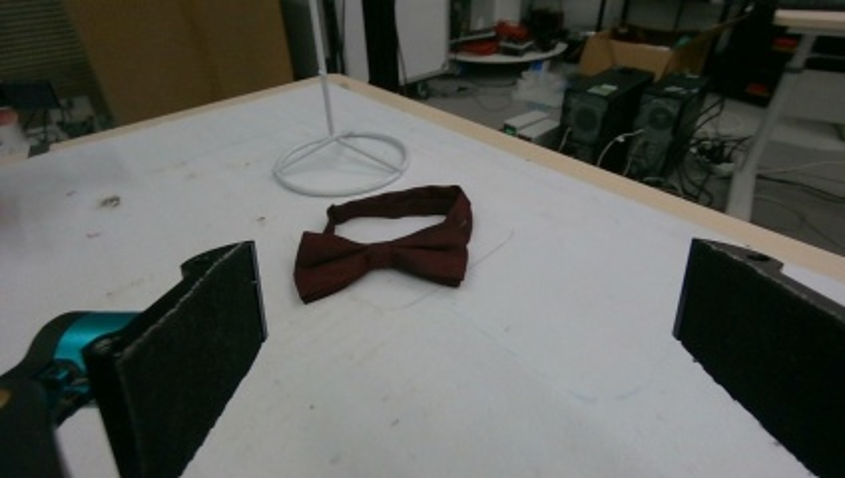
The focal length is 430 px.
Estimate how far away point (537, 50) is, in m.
2.90
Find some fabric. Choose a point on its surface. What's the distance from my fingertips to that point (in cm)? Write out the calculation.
Where the fingertips would meet: pixel (456, 263), depth ≈ 11.2 cm
Fabric: pixel (427, 253), depth ≈ 29.9 cm
Ahead = object depth − fingertip depth = 29.9 − 11.2 = 18.7 cm
Right of the fingertips ≈ -0.5 cm
Down from the fingertips ≈ 0.4 cm
Distance = √(ahead² + right² + down²) = √(18.7² + (-0.5)² + 0.4²) = 18.7 cm
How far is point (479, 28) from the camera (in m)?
3.00
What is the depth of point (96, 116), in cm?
191.4
